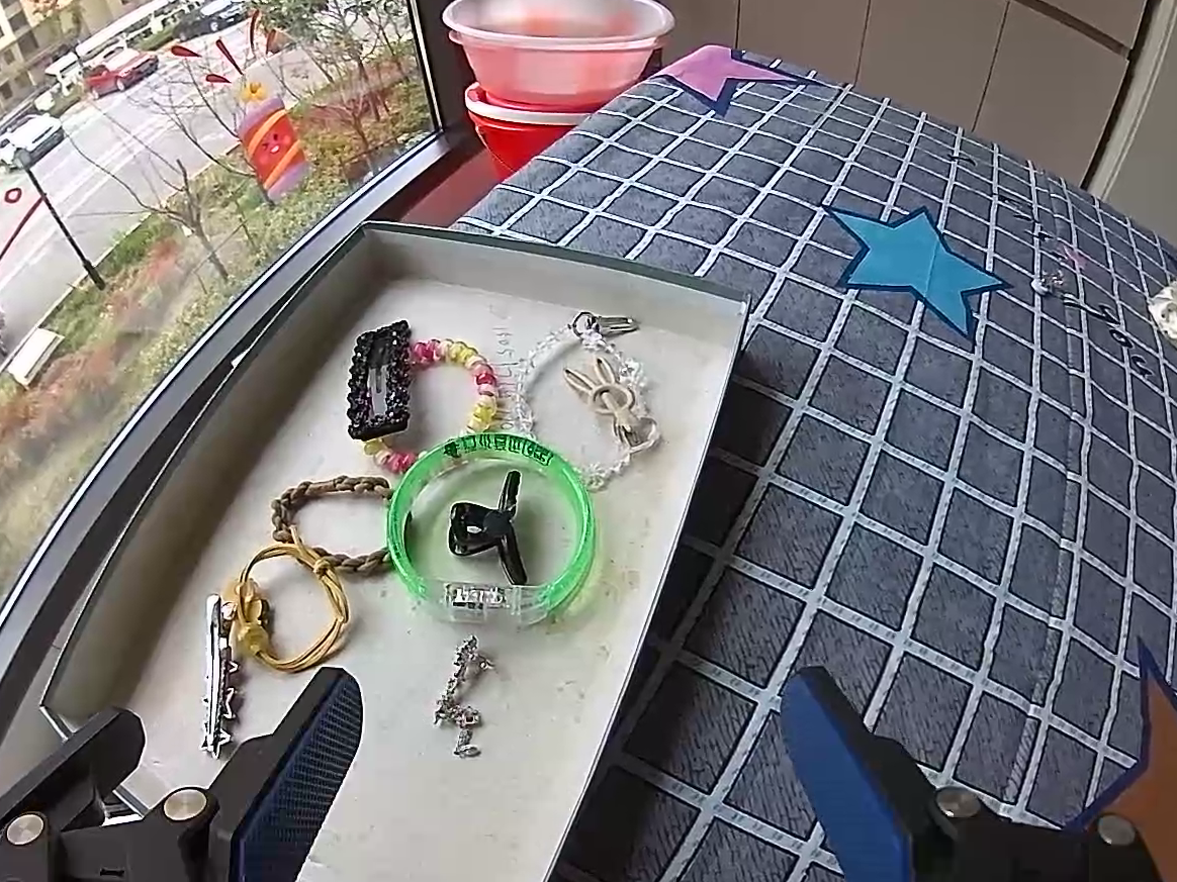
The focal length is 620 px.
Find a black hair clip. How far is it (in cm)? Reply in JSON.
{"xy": [475, 527], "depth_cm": 22.2}
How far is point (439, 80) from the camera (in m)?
1.011
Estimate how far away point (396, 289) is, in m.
0.314
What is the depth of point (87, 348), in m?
0.672
